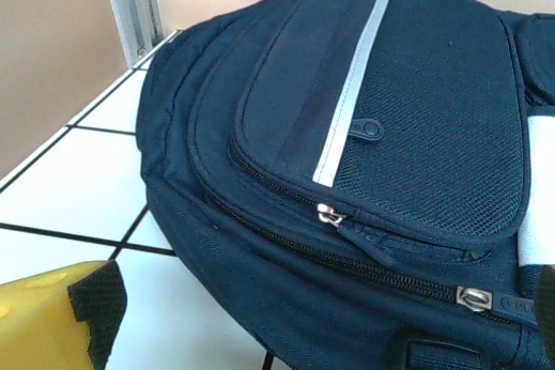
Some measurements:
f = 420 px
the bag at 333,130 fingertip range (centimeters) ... 13
